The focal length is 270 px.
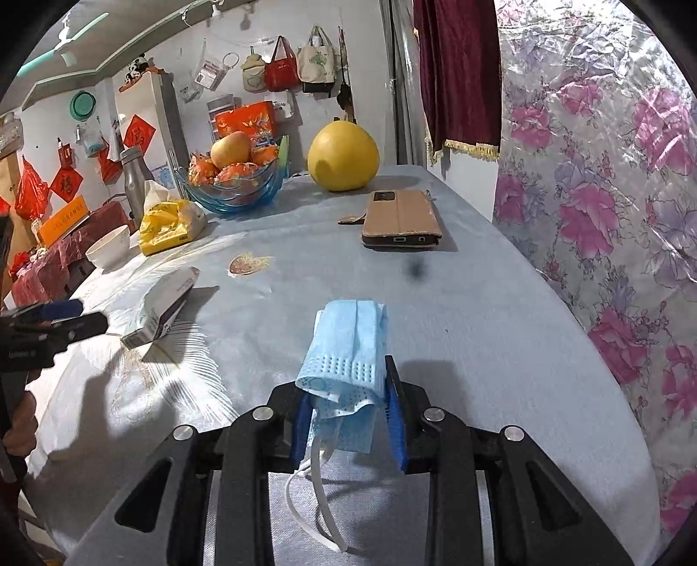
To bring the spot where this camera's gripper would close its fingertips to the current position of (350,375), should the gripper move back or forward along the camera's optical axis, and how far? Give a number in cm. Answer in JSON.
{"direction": "back", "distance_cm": 3.0}

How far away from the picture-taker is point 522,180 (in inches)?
15.33

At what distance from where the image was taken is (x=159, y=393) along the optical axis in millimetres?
161

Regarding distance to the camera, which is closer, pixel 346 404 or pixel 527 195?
pixel 346 404

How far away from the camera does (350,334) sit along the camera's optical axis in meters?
0.117

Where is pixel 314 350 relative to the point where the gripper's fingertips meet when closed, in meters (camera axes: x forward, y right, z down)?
(-0.017, -0.017, -0.014)

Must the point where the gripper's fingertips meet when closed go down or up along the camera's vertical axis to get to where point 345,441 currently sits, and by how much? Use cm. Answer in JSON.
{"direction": "down", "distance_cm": 2.9}

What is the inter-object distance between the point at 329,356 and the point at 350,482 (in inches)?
2.75

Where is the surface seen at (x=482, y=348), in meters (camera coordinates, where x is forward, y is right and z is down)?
(0.164, 0.089, 0.035)

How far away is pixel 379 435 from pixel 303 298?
0.447 ft

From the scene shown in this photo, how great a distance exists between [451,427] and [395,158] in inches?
92.17

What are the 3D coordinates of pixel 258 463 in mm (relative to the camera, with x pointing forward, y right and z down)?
(55, -23, 42)

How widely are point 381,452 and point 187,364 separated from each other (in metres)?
0.162

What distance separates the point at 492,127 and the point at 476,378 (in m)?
0.528

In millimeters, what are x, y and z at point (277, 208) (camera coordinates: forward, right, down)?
(438, -129, -155)

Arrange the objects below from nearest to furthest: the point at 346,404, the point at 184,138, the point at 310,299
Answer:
the point at 346,404 < the point at 310,299 < the point at 184,138

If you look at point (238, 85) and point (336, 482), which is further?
point (238, 85)

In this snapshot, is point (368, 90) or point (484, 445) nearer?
point (484, 445)

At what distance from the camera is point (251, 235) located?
0.357m

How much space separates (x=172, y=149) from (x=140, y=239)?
2206 millimetres

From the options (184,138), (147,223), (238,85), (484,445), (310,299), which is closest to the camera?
(484,445)

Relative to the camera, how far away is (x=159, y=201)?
364mm

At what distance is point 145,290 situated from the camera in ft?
0.940

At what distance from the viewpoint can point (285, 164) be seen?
0.413 metres

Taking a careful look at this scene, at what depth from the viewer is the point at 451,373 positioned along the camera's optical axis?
154 millimetres

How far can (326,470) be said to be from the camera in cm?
11.8

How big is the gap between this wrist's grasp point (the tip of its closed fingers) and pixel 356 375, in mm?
30
